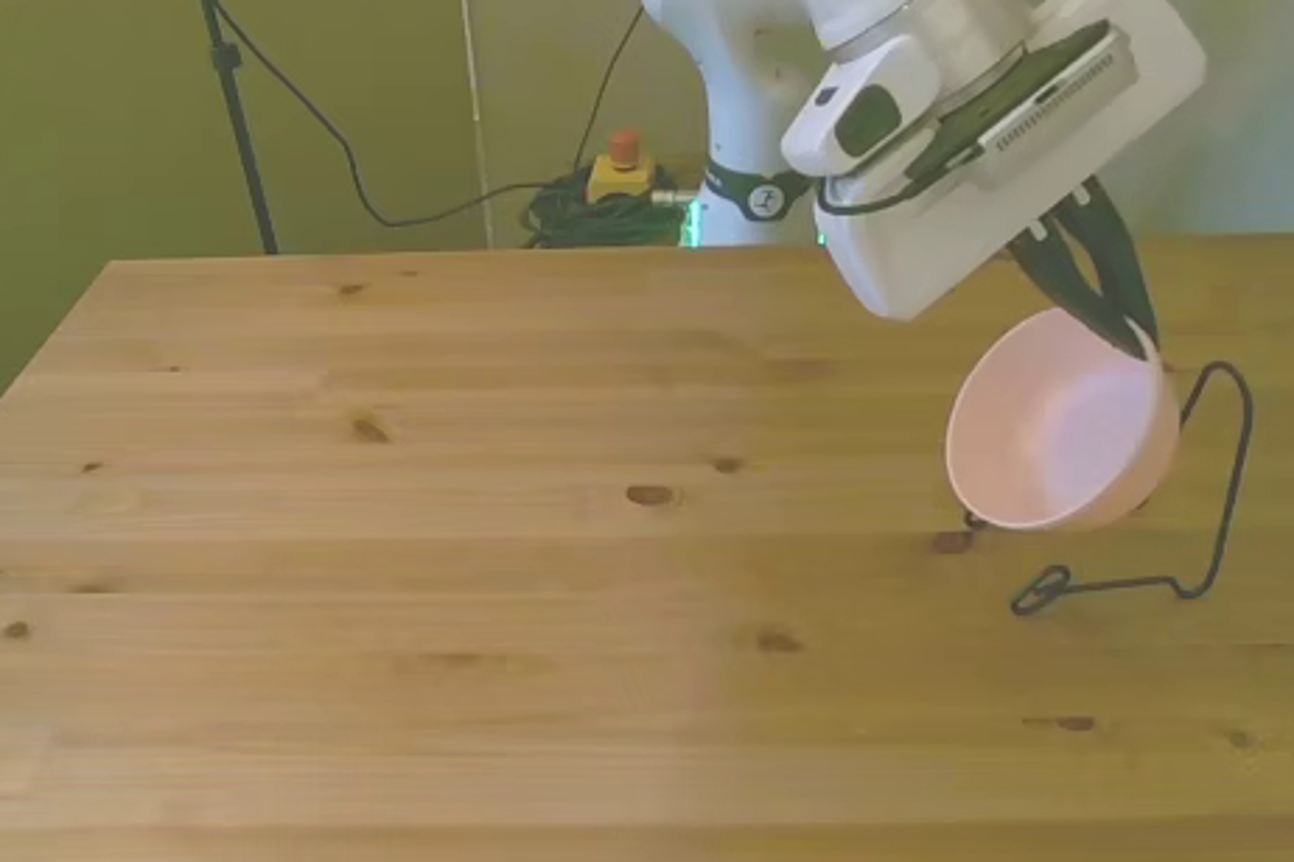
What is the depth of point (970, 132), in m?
0.522
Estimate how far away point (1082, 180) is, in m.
0.537
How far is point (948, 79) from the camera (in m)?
0.491
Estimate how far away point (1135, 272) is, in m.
0.548
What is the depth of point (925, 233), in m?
0.525
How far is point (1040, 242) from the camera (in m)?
0.539
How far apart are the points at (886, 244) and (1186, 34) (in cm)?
17.3
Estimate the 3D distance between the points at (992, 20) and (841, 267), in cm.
13.0
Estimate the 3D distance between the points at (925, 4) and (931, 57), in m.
0.023
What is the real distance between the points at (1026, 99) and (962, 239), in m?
0.072
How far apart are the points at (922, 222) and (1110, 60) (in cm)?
11.6
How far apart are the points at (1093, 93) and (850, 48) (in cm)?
12.1
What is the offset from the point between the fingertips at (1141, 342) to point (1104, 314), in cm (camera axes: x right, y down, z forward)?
-2.6, -1.4, -1.6
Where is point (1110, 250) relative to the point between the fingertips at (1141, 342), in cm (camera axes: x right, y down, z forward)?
-2.6, -4.6, -2.2
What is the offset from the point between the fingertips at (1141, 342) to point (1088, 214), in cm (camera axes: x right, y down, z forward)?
-3.9, -6.3, -2.6
